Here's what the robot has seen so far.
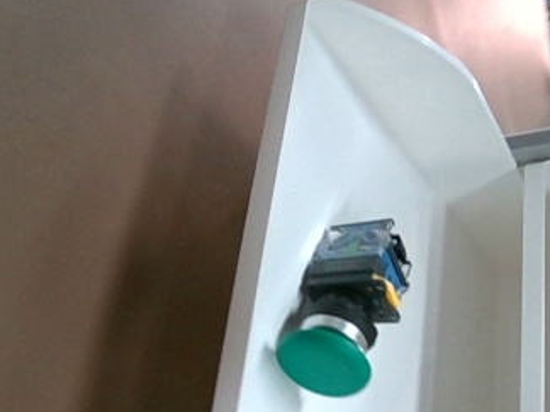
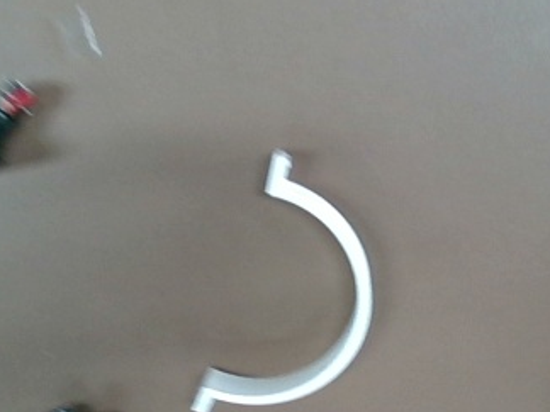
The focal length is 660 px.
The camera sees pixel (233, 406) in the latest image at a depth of 481mm.
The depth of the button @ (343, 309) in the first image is 260mm.
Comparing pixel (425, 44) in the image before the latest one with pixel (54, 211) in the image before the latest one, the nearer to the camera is pixel (54, 211) in the image before the latest one.
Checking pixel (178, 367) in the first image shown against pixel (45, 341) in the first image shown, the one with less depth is pixel (45, 341) in the first image shown.
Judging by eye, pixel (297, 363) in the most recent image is 468mm from the camera.
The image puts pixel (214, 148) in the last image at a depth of 440mm.
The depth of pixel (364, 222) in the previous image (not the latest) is 302mm.
